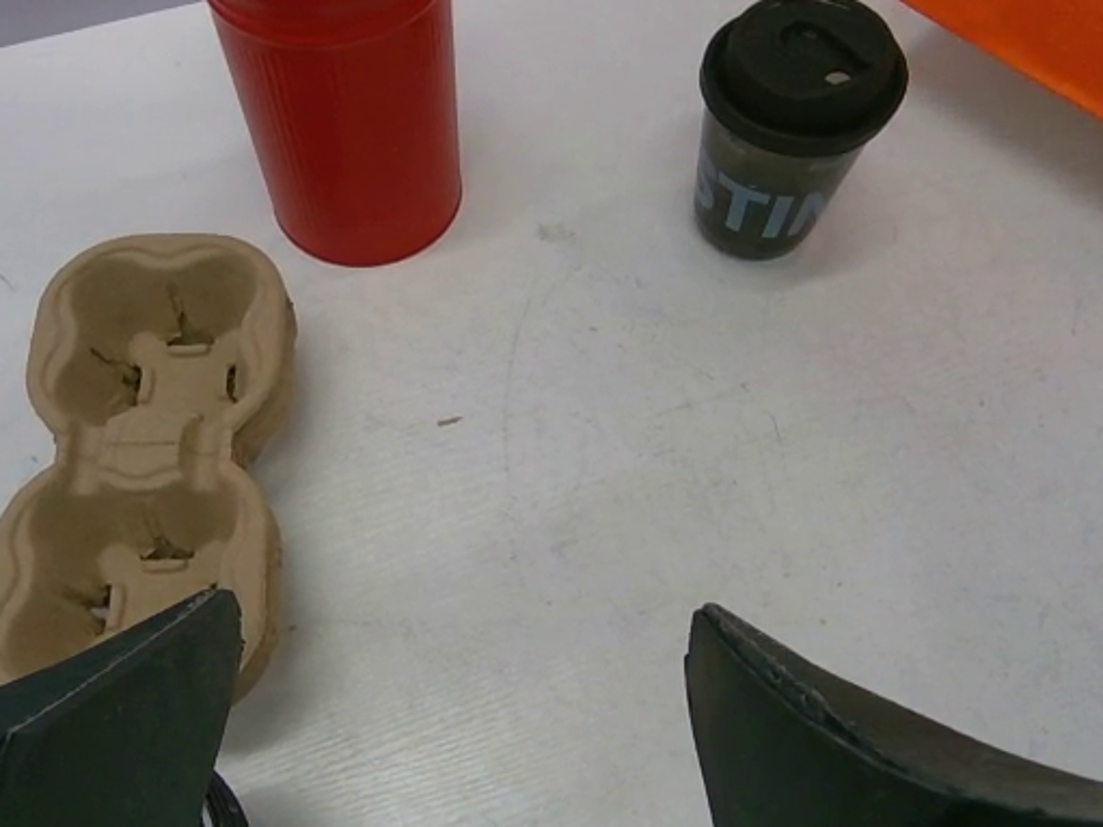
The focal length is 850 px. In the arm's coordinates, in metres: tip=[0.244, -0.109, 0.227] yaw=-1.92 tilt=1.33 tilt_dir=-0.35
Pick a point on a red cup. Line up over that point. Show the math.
Red cup: at (342, 111)
Where the gripper would land: (483, 792)
Gap right in the picture ~ -0.063 m
Gap up in the picture ~ 0.267 m
Picture right, in the arm's axes = (cos(yaw), sin(yaw)) = (cos(-1.92), sin(-1.92)) = (-0.342, -0.940)
Picture up, in the arm's axes = (-sin(yaw), cos(yaw)) = (0.940, -0.342)
Move = gap right * picture right + gap up * picture up = -0.063 * (-0.342, -0.940) + 0.267 * (0.940, -0.342) = (0.273, -0.032) m
Target = tip + move = (0.244, -0.109) + (0.273, -0.032) = (0.517, -0.141) m
Length of the move = sqrt(0.273**2 + (-0.032)**2) = 0.275 m
Lined up already (within 0.02 m)? 0.275 >= 0.02, so no
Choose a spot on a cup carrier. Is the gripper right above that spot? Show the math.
Cup carrier: at (137, 456)
Where the gripper would land: (483, 792)
Gap right in the picture ~ -0.137 m
Gap up in the picture ~ 0.115 m
Picture right, in the arm's axes = (cos(yaw), sin(yaw)) = (cos(-1.92), sin(-1.92)) = (-0.342, -0.940)
Picture up, in the arm's axes = (-sin(yaw), cos(yaw)) = (0.940, -0.342)
Move = gap right * picture right + gap up * picture up = -0.137 * (-0.342, -0.940) + 0.115 * (0.940, -0.342) = (0.155, 0.089) m
Target = tip + move = (0.244, -0.109) + (0.155, 0.089) = (0.399, -0.020) m
Length of the move = sqrt(0.155**2 + 0.089**2) = 0.179 m
Lined up (within 0.02 m)? 0.179 >= 0.02, so no
